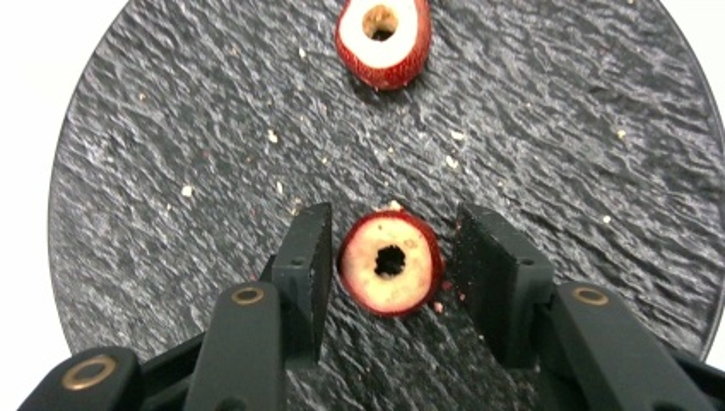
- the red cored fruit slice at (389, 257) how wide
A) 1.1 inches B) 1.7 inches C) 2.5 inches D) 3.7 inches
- A)
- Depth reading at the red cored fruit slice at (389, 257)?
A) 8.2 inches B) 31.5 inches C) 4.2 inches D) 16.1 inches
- C)
